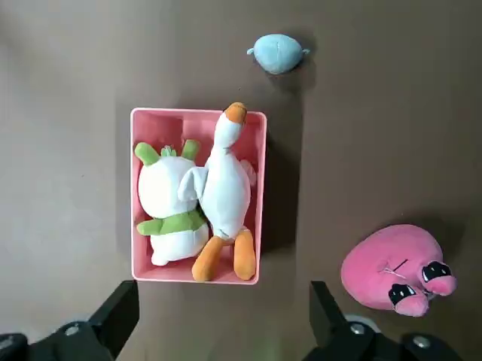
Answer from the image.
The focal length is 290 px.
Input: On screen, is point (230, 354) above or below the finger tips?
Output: below
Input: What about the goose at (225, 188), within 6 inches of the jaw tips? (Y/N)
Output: N
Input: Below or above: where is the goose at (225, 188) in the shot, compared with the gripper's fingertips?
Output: above
